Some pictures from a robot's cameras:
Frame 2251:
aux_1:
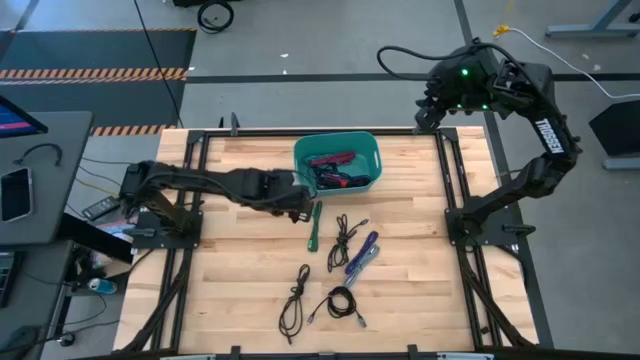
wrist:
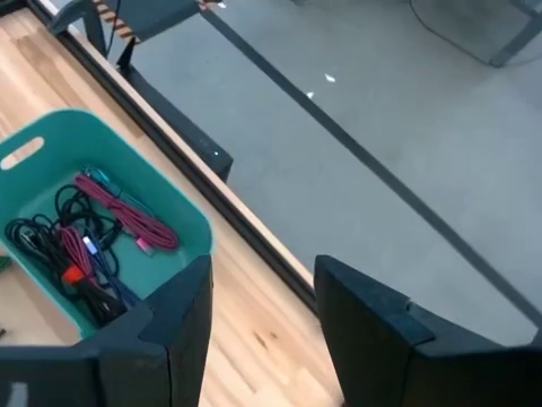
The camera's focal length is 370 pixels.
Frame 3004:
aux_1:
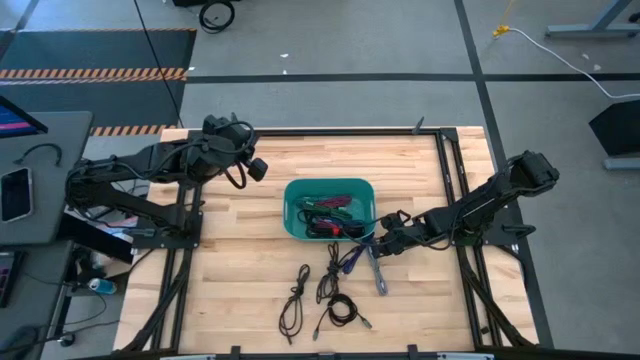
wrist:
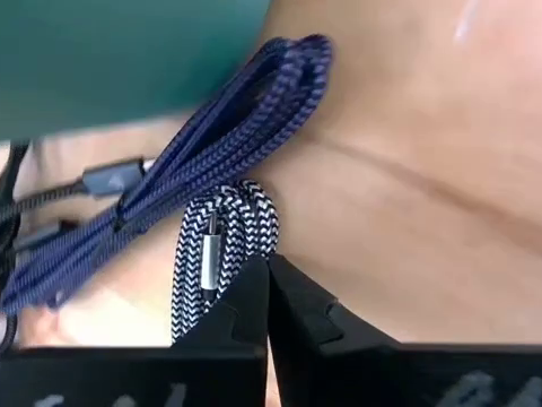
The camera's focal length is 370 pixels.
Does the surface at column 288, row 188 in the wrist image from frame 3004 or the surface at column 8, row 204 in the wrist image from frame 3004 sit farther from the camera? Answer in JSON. {"answer": "surface at column 8, row 204 in the wrist image from frame 3004"}
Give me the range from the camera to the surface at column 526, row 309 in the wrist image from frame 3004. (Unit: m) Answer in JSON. {"answer_m": 0.09}
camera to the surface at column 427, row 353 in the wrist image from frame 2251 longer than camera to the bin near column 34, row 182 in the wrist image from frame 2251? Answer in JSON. {"answer": false}
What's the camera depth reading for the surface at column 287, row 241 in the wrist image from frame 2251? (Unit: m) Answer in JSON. {"answer_m": 1.49}
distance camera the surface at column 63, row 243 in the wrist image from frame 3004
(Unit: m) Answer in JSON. {"answer_m": 0.14}
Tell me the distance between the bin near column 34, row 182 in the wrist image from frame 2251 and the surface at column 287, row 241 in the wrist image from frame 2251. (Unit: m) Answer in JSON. {"answer_m": 1.10}
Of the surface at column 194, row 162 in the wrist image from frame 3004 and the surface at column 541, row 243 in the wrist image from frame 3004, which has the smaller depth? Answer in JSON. {"answer": "surface at column 541, row 243 in the wrist image from frame 3004"}
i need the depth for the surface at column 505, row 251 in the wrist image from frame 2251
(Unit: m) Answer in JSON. {"answer_m": 1.76}
